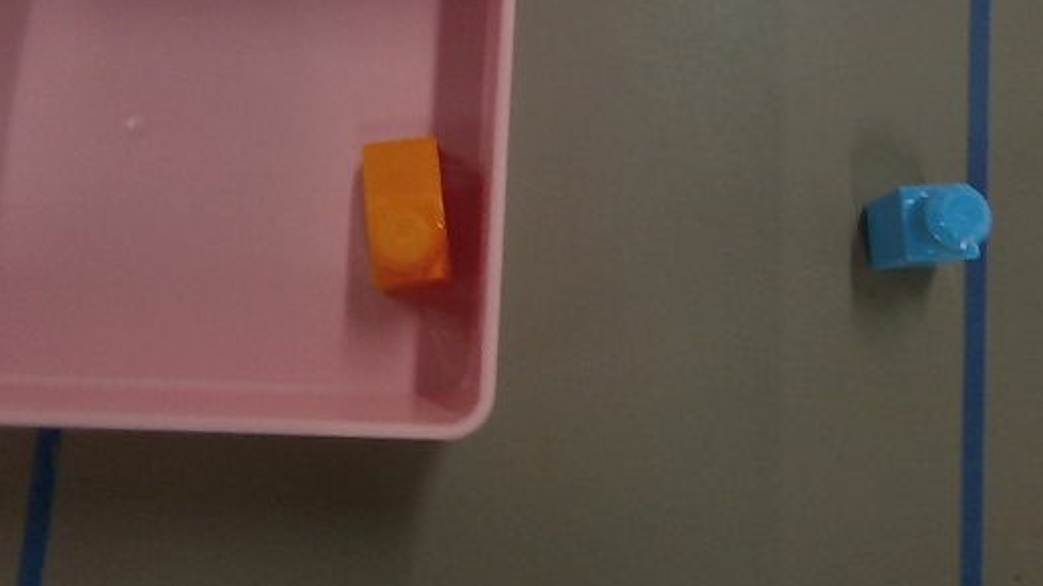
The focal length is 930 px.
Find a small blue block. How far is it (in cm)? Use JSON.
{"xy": [917, 224], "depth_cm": 38.1}
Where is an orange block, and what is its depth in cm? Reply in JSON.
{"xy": [403, 168], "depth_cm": 38.2}
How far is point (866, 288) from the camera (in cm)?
41.9
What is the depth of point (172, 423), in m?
0.296
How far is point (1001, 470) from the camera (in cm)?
41.0
